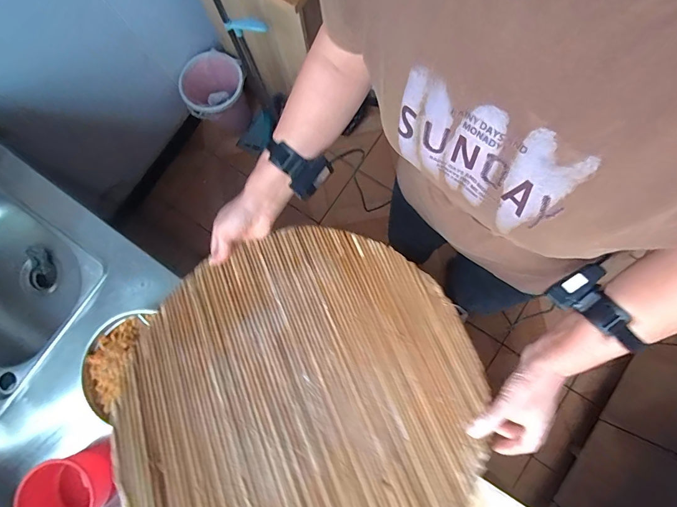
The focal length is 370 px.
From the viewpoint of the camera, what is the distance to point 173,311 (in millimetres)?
576

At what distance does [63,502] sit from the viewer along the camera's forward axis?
0.676 metres

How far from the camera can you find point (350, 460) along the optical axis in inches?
19.59

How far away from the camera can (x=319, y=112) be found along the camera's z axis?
1.780 feet

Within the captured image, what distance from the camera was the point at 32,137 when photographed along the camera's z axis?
3.845 feet

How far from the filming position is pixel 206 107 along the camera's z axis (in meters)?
1.430

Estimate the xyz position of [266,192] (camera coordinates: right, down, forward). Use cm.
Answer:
(-11.2, -9.4, 56.8)

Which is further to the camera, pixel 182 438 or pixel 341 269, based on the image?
pixel 341 269

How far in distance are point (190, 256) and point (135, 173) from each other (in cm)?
44.2

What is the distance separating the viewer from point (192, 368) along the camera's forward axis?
0.537 metres

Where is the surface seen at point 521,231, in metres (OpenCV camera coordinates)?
(0.169, -0.020, 0.339)

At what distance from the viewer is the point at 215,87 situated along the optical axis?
1.456m

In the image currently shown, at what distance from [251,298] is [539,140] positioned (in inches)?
18.29

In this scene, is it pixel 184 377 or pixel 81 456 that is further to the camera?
pixel 81 456

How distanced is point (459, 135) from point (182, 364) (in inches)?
18.81

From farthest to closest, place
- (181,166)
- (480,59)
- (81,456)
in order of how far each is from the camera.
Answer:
(181,166)
(81,456)
(480,59)

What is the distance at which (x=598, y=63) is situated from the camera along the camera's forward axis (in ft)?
0.687

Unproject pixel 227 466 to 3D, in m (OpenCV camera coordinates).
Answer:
(-0.144, 0.278, 0.477)

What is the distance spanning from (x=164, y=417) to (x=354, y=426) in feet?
0.860

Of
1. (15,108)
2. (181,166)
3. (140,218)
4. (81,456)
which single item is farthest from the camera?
(181,166)

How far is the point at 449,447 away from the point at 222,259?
0.454 meters

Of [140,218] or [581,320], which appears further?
[140,218]

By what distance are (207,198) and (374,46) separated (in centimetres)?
144.6
